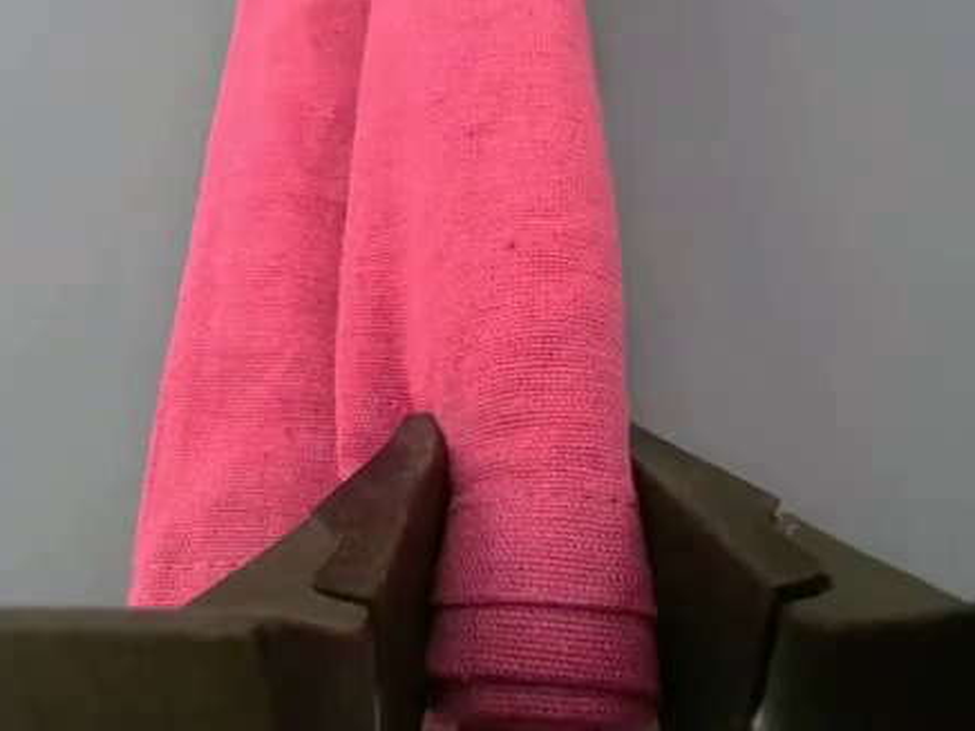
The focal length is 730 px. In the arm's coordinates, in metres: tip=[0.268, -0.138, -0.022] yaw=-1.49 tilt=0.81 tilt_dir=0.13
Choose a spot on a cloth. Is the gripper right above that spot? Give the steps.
Cloth: pixel (401, 291)
Going straight down, the gripper lands at: (516, 462)
Error right in the picture ≈ -0.017 m
Error up in the picture ≈ 0.024 m
Picture right, in the arm's axes = (cos(yaw), sin(yaw)) = (cos(-1.49), sin(-1.49)) = (0.081, -0.997)
Picture up, in the arm's axes = (-sin(yaw), cos(yaw)) = (0.997, 0.081)
Move = error right × picture right + error up × picture up = -0.017 × (0.081, -0.997) + 0.024 × (0.997, 0.081) = (0.023, 0.019) m
Target = tip + move = (0.268, -0.138) + (0.023, 0.019) = (0.291, -0.119) m
Distance to move = √(0.023² + 0.019²) = 0.030 m
Lined up (within 0.02 m)? 0.030 ≥ 0.02, so no
